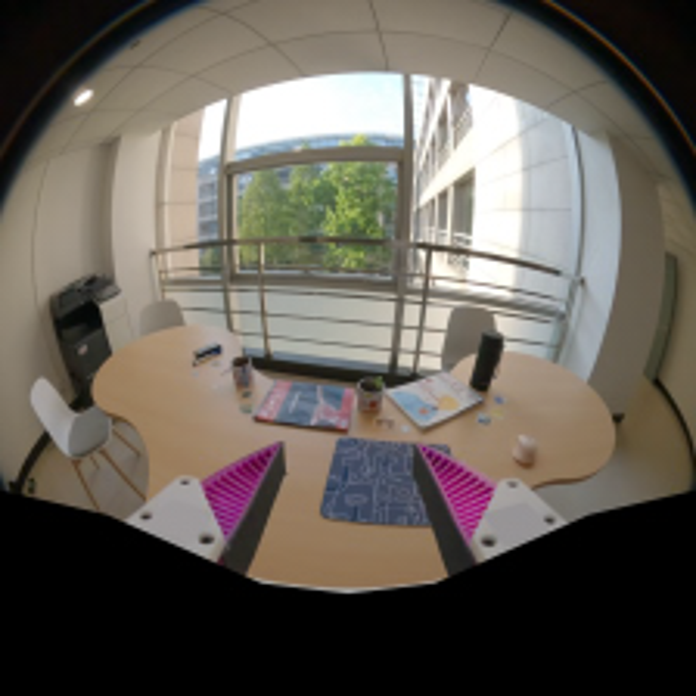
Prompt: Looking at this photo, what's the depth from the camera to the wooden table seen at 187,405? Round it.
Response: 0.8 metres

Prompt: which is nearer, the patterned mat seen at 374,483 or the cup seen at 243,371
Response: The patterned mat

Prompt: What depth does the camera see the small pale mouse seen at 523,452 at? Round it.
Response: 0.6 metres

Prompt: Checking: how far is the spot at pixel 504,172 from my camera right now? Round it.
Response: 2.6 metres

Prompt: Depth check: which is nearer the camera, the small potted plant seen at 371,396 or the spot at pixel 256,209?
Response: The small potted plant seen at 371,396

